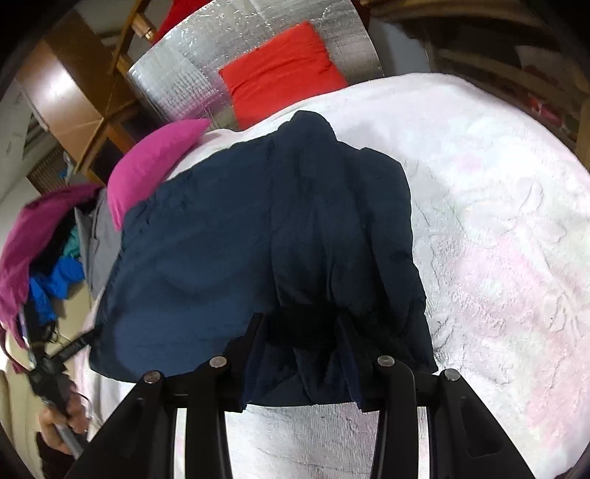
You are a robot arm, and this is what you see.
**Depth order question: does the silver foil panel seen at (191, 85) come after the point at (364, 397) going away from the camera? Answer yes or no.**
Yes

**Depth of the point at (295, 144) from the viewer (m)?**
Its depth is about 0.223m.

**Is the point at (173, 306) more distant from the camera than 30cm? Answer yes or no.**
No

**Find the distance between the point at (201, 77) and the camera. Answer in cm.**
I'd say 65.4cm.

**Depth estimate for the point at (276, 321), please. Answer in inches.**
The depth is 5.2in.

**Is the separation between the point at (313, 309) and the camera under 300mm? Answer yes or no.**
Yes

